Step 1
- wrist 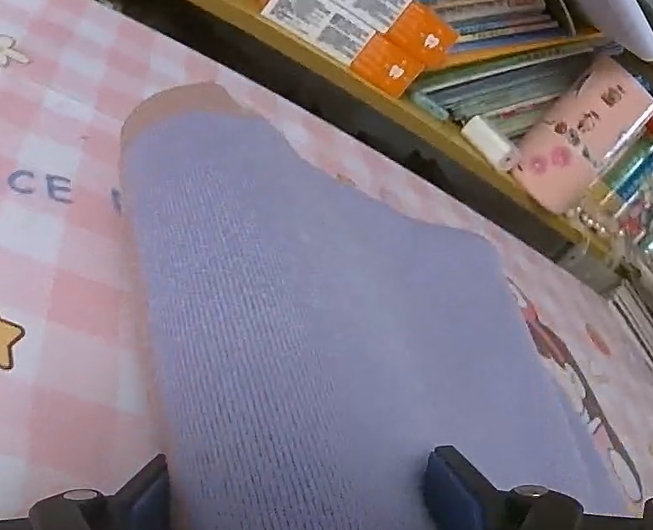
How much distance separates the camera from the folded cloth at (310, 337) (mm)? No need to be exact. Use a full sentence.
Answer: From the lens, the folded cloth at (310, 337) is about 144 millimeters away.
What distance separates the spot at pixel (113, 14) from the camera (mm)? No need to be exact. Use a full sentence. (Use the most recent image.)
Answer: The distance between the camera and the spot at pixel (113, 14) comes out to 406 millimeters.
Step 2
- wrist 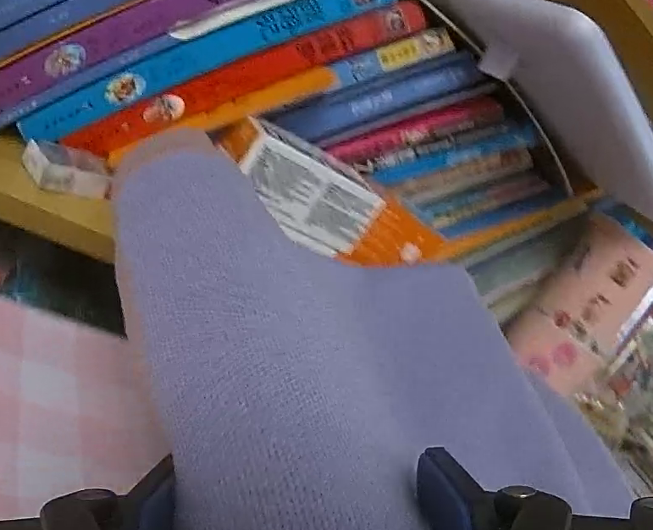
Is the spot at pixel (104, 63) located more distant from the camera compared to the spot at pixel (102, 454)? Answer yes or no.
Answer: Yes
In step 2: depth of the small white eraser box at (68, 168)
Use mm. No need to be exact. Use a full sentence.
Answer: Along the camera's viewing axis, the small white eraser box at (68, 168) is 308 millimeters out.
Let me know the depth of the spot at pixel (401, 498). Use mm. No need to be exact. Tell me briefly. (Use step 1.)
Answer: The spot at pixel (401, 498) sits 122 millimeters from the camera.
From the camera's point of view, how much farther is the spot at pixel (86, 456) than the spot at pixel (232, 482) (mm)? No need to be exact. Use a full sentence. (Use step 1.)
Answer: The camera's distance to the spot at pixel (86, 456) is greater than its distance to the spot at pixel (232, 482) by 41 millimeters.
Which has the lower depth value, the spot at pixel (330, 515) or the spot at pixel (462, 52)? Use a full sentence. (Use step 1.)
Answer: The nearer to the camera, of the spot at pixel (330, 515) and the spot at pixel (462, 52), is the spot at pixel (330, 515).
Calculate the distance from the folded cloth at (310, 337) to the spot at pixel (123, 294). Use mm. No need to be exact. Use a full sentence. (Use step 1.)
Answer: The Euclidean distance from the folded cloth at (310, 337) to the spot at pixel (123, 294) measures 101 millimeters.
